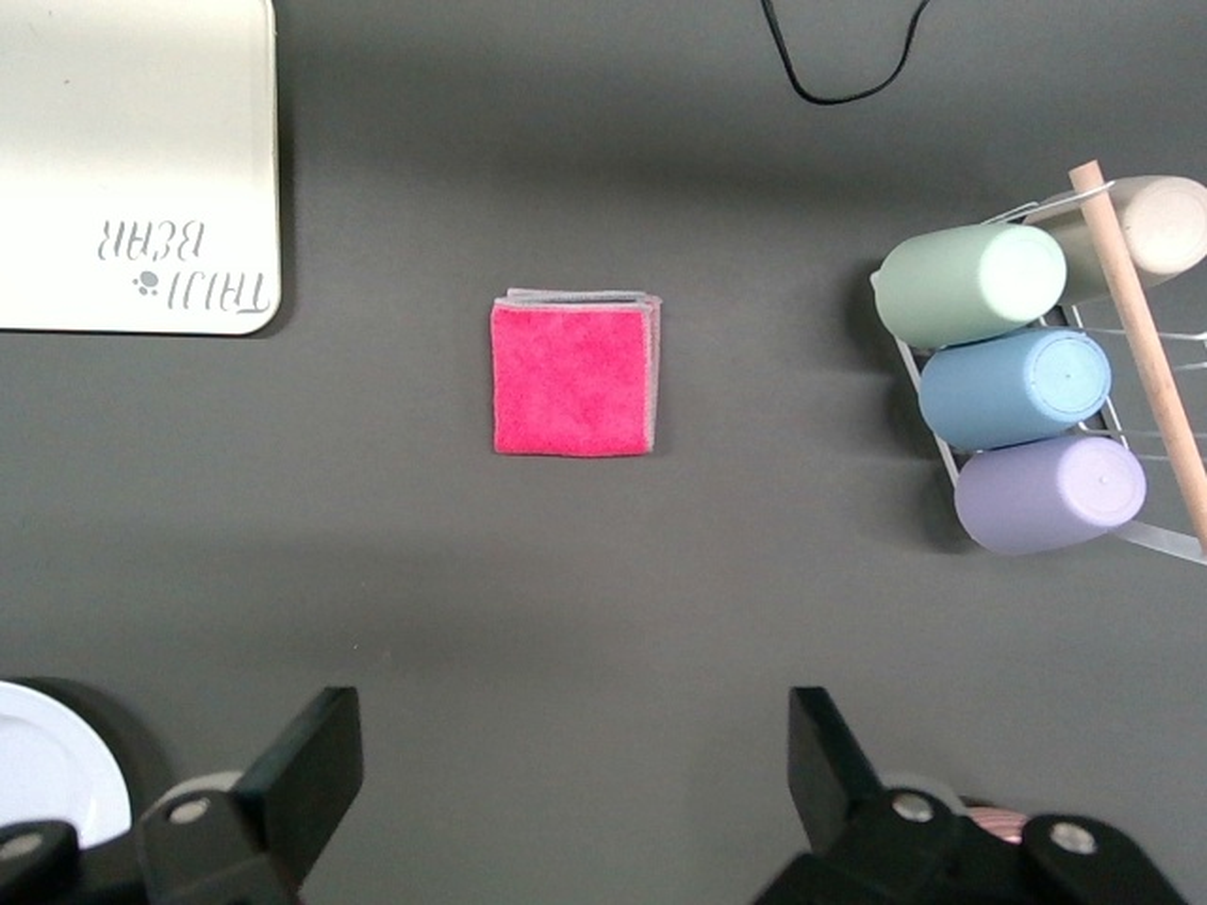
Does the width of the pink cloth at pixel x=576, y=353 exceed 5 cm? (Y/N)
Y.
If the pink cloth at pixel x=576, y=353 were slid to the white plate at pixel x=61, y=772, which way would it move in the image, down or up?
Down.
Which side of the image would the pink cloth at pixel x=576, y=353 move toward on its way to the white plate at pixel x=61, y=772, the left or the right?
Left.
